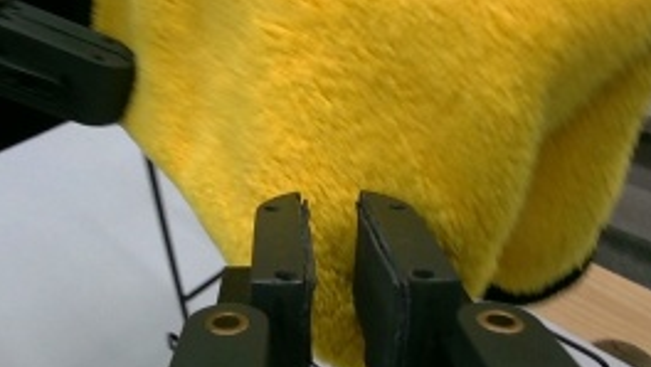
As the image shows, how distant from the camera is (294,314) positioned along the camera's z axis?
67 millimetres

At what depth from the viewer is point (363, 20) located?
4.69 inches

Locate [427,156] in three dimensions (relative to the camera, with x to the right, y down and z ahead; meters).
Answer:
(0.022, -0.006, 0.119)

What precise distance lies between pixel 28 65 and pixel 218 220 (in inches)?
2.71

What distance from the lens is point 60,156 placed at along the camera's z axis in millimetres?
527

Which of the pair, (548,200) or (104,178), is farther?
(104,178)

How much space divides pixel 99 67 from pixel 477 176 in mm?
105

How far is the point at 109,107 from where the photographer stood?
15.6cm

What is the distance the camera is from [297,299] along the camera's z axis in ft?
0.22

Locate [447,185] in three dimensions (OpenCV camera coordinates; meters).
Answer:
(0.026, 0.001, 0.118)

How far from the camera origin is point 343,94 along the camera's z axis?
0.12 m

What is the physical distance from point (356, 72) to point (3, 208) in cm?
45.2

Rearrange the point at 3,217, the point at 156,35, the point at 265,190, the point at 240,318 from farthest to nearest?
1. the point at 3,217
2. the point at 156,35
3. the point at 265,190
4. the point at 240,318

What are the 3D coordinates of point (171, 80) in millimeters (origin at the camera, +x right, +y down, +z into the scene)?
(-45, -30, 154)

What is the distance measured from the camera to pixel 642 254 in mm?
1274

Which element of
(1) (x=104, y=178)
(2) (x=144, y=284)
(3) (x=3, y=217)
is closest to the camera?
(2) (x=144, y=284)

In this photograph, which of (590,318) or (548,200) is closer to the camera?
(548,200)

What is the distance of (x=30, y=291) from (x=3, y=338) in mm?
43

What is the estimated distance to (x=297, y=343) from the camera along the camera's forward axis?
0.07 metres

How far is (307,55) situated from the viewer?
12.5cm

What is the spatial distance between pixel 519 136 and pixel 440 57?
2.3cm

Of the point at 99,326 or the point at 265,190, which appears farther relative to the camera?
the point at 99,326

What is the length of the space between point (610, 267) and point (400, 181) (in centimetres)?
129.7
